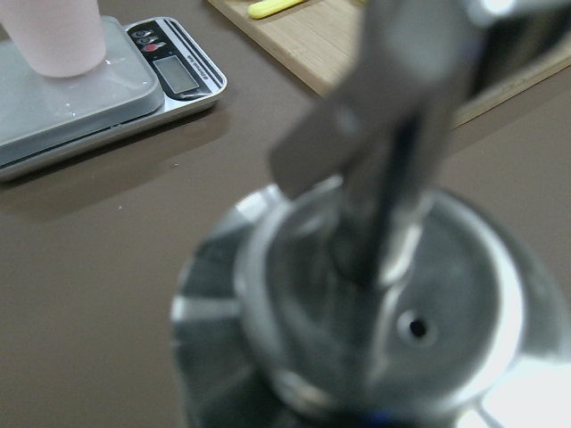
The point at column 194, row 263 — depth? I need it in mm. roughly 121 millimetres
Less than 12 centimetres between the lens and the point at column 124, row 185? no
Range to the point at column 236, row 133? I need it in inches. roughly 13.0 inches
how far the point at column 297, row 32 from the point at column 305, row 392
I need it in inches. roughly 14.6 inches
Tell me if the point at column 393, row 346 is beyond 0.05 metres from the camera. yes
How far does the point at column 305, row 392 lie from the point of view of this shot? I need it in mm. roughly 88 millimetres
